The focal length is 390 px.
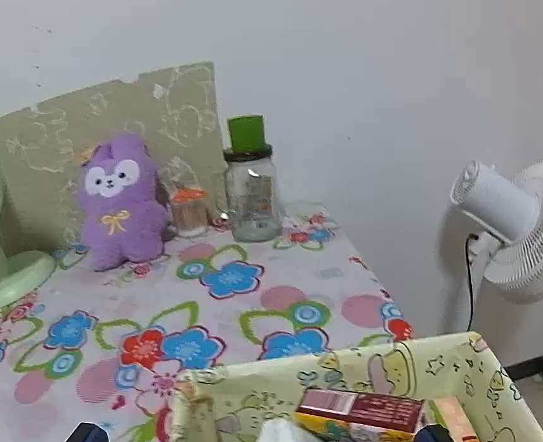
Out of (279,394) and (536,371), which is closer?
(279,394)

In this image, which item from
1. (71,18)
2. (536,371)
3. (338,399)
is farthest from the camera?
(536,371)

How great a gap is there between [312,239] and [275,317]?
0.663ft

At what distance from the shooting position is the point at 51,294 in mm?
526

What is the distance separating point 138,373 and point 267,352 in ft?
0.436

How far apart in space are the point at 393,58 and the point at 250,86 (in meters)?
0.270

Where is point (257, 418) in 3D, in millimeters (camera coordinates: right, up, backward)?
(-8, -125, -226)

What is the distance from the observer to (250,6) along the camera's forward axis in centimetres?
60.6

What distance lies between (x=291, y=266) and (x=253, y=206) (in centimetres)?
11.3

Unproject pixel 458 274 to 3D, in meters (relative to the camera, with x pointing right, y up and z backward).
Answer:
(0.457, -0.110, -0.875)

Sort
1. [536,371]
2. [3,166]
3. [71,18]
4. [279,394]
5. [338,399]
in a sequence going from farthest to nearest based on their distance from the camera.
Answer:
[536,371] → [3,166] → [71,18] → [279,394] → [338,399]

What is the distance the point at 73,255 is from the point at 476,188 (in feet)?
2.358

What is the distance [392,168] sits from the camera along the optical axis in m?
0.754

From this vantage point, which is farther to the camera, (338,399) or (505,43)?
(505,43)

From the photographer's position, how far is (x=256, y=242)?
1.975 feet

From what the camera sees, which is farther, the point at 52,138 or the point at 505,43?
the point at 505,43

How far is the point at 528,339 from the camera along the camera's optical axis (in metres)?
1.027

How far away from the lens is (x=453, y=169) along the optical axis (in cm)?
77.2

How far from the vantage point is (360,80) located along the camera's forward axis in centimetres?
68.1

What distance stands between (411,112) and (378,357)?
61.4 centimetres

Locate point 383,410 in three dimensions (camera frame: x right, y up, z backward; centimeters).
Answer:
(5.7, -9.1, -17.0)

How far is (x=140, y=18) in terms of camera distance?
22.87 inches

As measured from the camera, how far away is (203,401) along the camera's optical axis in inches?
8.34
